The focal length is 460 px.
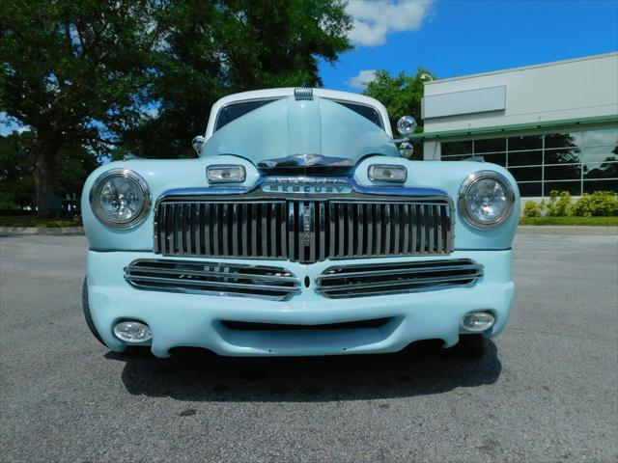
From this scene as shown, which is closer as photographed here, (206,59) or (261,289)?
(261,289)

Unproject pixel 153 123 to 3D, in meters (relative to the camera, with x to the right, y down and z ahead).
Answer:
(-6.68, -4.61, 19.56)

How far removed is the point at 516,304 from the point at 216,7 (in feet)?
59.1

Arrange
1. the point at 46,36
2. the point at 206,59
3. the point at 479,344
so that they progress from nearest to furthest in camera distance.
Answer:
the point at 479,344 → the point at 46,36 → the point at 206,59

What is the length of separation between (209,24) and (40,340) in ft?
55.2

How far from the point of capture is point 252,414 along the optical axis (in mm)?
2088

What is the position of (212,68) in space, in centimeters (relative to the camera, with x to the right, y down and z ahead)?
(-399, -680, 1898)

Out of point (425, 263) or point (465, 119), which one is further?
point (465, 119)

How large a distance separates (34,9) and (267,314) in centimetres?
1602

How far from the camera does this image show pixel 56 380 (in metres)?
2.48

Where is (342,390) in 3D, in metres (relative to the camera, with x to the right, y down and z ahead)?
(0.17, 0.81, 2.33)

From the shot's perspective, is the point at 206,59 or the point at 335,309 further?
the point at 206,59

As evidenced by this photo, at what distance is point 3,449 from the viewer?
1.81 metres

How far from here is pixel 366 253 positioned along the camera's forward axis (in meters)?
2.16

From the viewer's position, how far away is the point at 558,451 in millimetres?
1808

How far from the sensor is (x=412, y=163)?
2402mm

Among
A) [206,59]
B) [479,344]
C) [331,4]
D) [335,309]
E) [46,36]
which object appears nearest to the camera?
[335,309]

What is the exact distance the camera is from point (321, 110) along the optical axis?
255 cm

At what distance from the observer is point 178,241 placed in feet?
7.02

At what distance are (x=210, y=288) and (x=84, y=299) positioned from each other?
80 cm

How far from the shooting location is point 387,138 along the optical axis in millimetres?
2992

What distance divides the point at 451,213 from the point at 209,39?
695 inches

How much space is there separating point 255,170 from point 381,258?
76 centimetres
